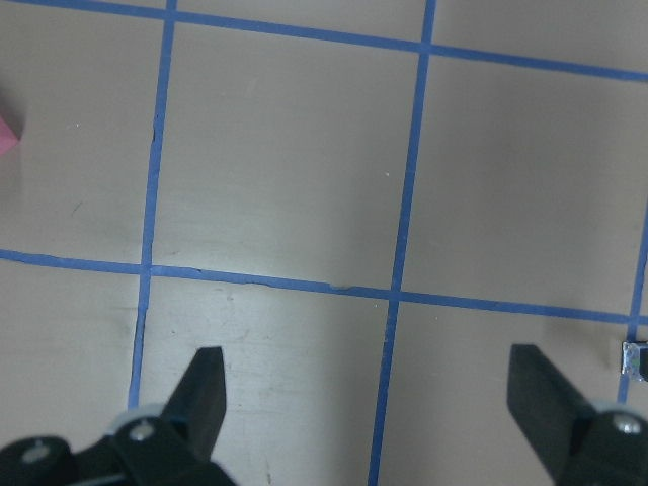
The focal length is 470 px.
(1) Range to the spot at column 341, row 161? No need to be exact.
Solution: The estimated depth of the spot at column 341, row 161 from the camera is 0.44 meters.
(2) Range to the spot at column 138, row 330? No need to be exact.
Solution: The estimated depth of the spot at column 138, row 330 from the camera is 0.45 meters.
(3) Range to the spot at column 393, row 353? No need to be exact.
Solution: The estimated depth of the spot at column 393, row 353 from the camera is 0.46 meters.
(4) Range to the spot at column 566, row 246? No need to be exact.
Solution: The estimated depth of the spot at column 566, row 246 from the camera is 0.46 meters.
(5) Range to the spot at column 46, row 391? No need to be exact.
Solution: The estimated depth of the spot at column 46, row 391 from the camera is 0.45 meters.
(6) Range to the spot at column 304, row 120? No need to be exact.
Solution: The estimated depth of the spot at column 304, row 120 from the camera is 0.44 meters.
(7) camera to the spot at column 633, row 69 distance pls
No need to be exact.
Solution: The spot at column 633, row 69 appears at a camera distance of 0.45 meters.
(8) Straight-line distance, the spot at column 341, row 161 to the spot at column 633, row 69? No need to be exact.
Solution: distance from the spot at column 341, row 161 to the spot at column 633, row 69 is roughly 0.29 meters
